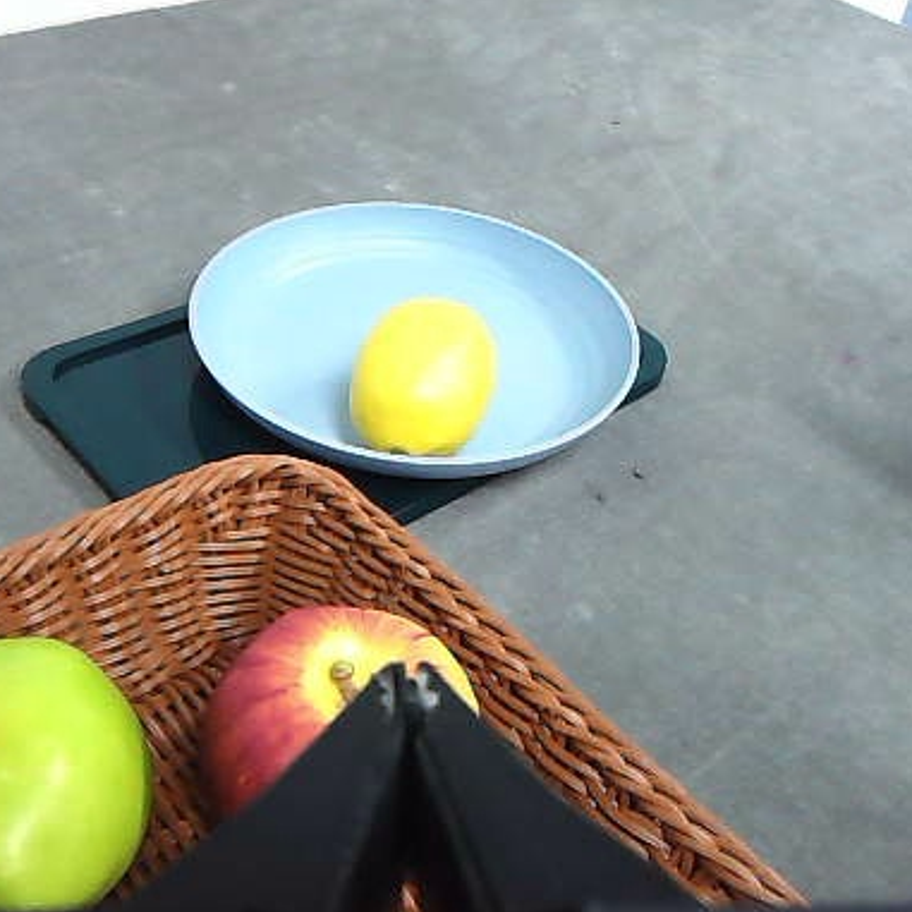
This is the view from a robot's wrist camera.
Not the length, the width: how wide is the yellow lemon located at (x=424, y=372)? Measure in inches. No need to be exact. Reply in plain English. The span of the yellow lemon located at (x=424, y=372) from edge to edge is 2 inches.
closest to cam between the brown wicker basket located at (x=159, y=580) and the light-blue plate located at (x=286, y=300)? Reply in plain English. Of the light-blue plate located at (x=286, y=300) and the brown wicker basket located at (x=159, y=580), the one nearer the lens is the brown wicker basket.
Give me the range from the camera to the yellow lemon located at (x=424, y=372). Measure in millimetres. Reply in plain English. Looking through the camera, the yellow lemon located at (x=424, y=372) is about 421 millimetres away.
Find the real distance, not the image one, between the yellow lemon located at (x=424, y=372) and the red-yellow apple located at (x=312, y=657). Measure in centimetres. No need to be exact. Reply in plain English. The vector from the yellow lemon located at (x=424, y=372) to the red-yellow apple located at (x=312, y=657) has a length of 16 centimetres.
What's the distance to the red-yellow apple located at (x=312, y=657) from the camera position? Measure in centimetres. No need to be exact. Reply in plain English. Relative to the camera, the red-yellow apple located at (x=312, y=657) sits at a depth of 29 centimetres.
